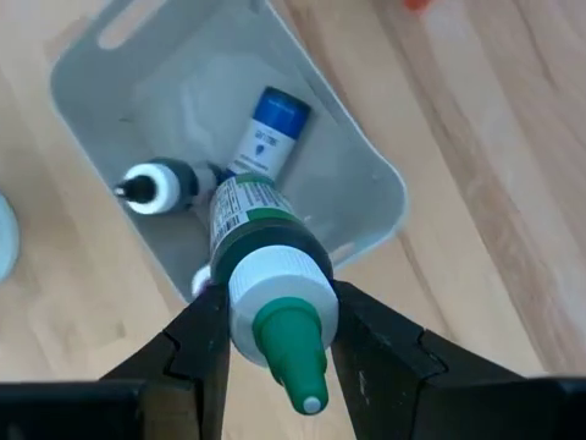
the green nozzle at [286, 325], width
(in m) Around 0.01 m, I'd say.
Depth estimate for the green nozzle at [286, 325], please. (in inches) The depth is 3 in.
